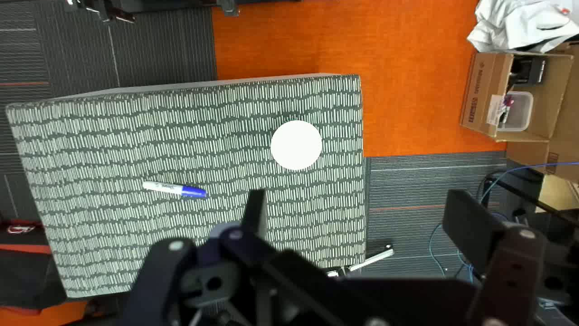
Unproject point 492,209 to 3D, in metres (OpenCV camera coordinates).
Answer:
(0.973, 0.224, 1.620)

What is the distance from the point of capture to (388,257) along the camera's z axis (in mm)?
1653

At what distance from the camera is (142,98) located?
689 millimetres

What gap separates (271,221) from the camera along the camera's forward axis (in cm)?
81.2

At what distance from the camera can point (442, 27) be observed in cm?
133.3

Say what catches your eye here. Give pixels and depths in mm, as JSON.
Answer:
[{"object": "cup", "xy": [296, 145], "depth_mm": 652}]

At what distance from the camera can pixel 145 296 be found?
86mm

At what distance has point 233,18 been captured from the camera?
124.7cm

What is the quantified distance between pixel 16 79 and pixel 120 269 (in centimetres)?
94.8

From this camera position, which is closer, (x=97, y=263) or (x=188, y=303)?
(x=188, y=303)

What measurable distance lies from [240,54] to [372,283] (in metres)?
1.301

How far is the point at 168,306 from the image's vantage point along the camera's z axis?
8.3 centimetres

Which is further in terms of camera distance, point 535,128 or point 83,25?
point 535,128

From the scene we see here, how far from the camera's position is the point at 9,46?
47.60 inches

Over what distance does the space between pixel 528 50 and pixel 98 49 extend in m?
1.612

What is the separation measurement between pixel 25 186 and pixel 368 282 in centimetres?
158.8

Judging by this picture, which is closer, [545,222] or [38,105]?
[38,105]

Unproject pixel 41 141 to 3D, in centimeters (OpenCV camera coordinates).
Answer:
(-52.2, -4.6, 69.0)
